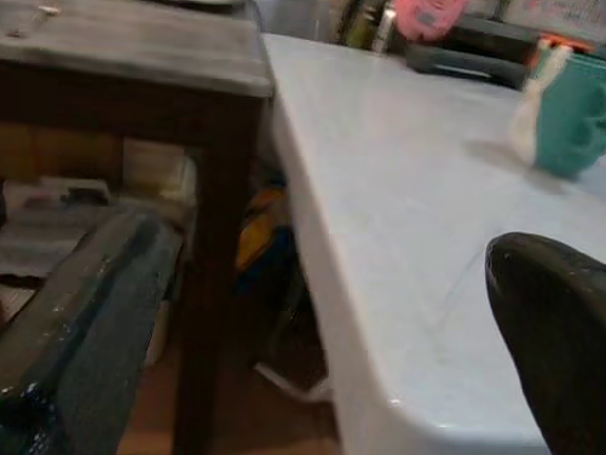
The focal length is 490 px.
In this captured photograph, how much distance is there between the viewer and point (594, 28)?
2.882ft

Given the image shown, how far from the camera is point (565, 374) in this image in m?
0.077

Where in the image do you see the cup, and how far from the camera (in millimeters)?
[581,110], 381 millimeters

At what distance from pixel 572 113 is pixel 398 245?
0.719 ft

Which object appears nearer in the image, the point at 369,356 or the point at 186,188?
the point at 369,356

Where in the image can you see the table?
[413,203]

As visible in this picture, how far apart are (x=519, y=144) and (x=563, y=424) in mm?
400

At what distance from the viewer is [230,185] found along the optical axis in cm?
59.4

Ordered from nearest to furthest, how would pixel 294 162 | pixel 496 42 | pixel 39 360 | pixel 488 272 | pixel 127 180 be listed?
pixel 39 360 < pixel 488 272 < pixel 294 162 < pixel 496 42 < pixel 127 180

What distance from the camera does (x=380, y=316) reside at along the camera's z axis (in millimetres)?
217

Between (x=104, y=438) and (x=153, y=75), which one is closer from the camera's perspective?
(x=104, y=438)

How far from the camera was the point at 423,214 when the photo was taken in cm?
31.4

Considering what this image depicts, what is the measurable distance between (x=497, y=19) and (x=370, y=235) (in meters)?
0.765

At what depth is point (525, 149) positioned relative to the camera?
16.80 inches

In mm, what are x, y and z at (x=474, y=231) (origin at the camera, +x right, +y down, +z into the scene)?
(107, 2, 307)

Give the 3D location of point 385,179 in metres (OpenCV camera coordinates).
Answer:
(0.059, -0.035, 0.353)

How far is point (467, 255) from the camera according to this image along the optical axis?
0.278 meters

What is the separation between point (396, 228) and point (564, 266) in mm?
209

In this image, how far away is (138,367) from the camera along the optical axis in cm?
8.4
